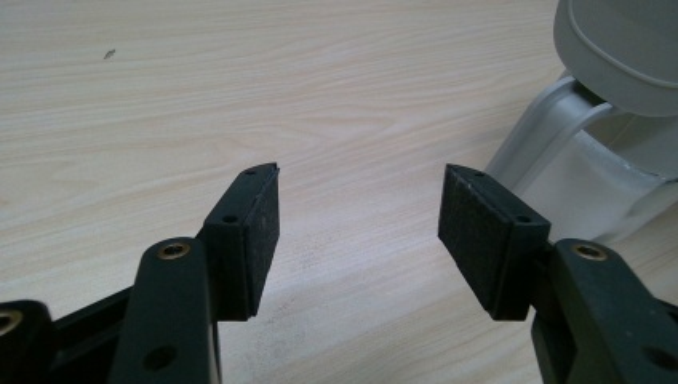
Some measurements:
Depth reading at the grey stand near (614, 48)? Measure in cm. A rough figure will do.

13 centimetres

Which one is deeper in the image, the point at (61, 108) or the point at (245, 359)?

The point at (61, 108)

Which is the more faraway one, the point at (141, 52) or the point at (237, 160)?

The point at (141, 52)

How far is the grey stand near (614, 48) located from the point at (245, 359)? Measure in cm. A rough figure will do.

19 centimetres

At what distance from the camera does the point at (478, 365) appear? Measure in cm. A rough figure will do.

16 centimetres

camera to the point at (152, 268) longer than camera to the point at (590, 34)? Reply YES or NO.

NO

